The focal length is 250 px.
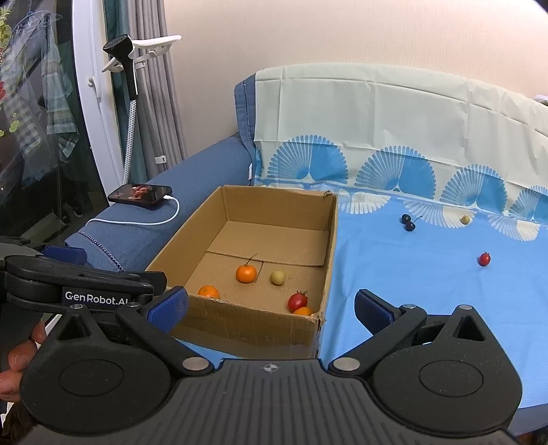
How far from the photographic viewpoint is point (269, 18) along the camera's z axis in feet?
2.444

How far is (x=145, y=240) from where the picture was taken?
0.455 meters

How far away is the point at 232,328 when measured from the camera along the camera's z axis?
347 millimetres

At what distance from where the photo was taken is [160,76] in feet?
3.068

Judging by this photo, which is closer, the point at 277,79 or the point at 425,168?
the point at 425,168

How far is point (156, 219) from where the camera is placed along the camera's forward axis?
48.2 centimetres

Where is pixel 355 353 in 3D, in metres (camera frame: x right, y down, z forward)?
(0.023, 0.034, 0.062)

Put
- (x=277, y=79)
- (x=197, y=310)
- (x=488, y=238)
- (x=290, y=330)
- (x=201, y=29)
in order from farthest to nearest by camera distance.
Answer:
(x=201, y=29)
(x=277, y=79)
(x=488, y=238)
(x=197, y=310)
(x=290, y=330)

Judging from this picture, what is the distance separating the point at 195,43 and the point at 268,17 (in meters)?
0.360

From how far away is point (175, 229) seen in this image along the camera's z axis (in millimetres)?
513

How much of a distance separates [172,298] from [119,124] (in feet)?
3.664

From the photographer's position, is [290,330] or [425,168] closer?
[290,330]

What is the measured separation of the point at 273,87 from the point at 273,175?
0.310m

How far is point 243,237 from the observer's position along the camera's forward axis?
61.4cm

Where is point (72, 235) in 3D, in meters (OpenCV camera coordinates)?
(-0.406, 0.013, 0.408)

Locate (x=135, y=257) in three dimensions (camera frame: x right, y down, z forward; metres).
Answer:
(-0.252, 0.052, 0.429)

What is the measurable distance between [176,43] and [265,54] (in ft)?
1.536

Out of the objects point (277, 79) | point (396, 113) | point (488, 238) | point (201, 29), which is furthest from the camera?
point (201, 29)

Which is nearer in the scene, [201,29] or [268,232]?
[268,232]

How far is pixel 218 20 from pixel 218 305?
1101 mm

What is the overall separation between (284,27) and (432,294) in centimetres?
99.3

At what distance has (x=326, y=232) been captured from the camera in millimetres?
603

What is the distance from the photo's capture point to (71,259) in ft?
0.637
